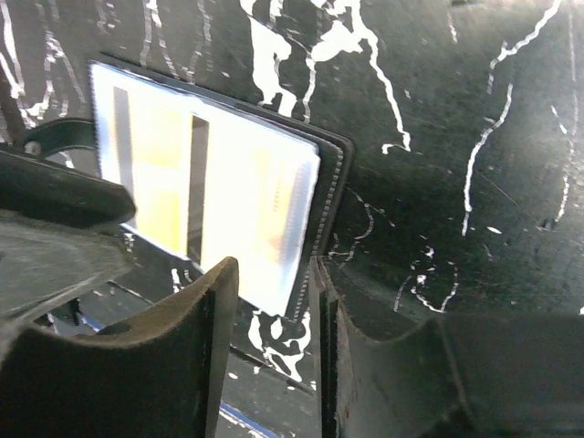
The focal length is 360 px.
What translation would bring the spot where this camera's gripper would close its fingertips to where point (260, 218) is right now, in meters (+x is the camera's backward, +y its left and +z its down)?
(-0.024, 0.007, -0.019)

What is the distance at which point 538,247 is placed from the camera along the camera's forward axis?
0.413 feet

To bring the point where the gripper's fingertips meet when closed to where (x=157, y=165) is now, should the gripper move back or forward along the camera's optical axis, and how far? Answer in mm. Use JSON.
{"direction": "forward", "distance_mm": 42}

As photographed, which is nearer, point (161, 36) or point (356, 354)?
point (356, 354)

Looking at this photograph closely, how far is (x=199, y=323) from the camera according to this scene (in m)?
0.09

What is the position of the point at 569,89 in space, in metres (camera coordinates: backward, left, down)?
(-0.105, -0.082, -0.039)

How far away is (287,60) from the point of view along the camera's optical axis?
143mm

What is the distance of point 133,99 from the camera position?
7.24 inches

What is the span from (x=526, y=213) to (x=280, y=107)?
102 mm

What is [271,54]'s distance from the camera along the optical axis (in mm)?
146

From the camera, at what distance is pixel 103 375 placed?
0.05 metres

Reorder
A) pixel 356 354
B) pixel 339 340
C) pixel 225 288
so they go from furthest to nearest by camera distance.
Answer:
pixel 225 288 → pixel 339 340 → pixel 356 354

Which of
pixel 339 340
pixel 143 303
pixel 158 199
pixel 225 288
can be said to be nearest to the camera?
pixel 339 340

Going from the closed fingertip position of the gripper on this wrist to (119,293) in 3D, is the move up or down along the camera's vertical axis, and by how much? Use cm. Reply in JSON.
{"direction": "down", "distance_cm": 4.2}

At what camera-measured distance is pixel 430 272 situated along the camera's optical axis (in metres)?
0.15

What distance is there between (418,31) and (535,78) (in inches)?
1.52

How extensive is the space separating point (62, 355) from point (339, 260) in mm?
139

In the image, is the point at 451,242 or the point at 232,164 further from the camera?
the point at 232,164

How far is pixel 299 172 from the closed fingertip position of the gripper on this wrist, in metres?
0.04

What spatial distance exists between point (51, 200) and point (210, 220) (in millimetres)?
71

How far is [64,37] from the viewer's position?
0.663 feet

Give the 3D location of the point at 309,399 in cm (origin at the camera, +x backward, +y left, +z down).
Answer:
(-22.8, -1.1, 11.3)

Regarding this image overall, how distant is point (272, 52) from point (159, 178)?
0.09 m

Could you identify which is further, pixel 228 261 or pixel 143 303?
pixel 143 303

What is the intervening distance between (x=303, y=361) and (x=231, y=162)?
12.5cm

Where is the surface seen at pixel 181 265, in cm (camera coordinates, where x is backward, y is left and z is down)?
(-23.4, 7.3, 2.8)

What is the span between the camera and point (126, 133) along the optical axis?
0.638 feet
